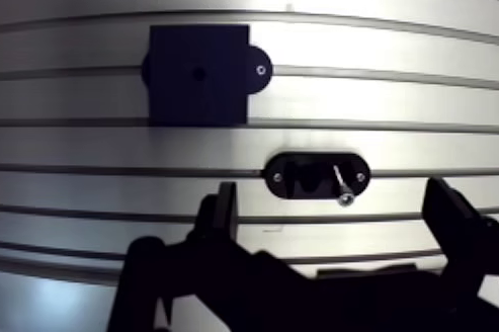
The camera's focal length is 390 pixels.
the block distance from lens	11.2 inches
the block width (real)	2.8 inches
